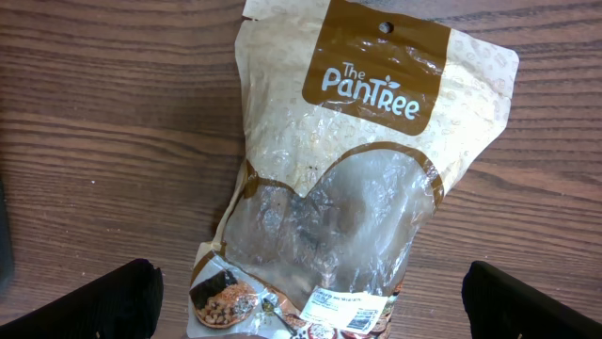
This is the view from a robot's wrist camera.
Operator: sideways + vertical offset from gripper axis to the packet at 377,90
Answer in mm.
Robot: The in-plane displacement from the gripper axis to the packet at 377,90 amounts to 39 mm right and 39 mm up.
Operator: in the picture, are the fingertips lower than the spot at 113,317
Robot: No.
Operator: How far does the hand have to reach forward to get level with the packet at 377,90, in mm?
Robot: Along the tool axis, the packet at 377,90 sits beyond the tool tip by 91 mm.
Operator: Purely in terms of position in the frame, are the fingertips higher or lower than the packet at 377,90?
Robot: The fingertips are lower in the frame.
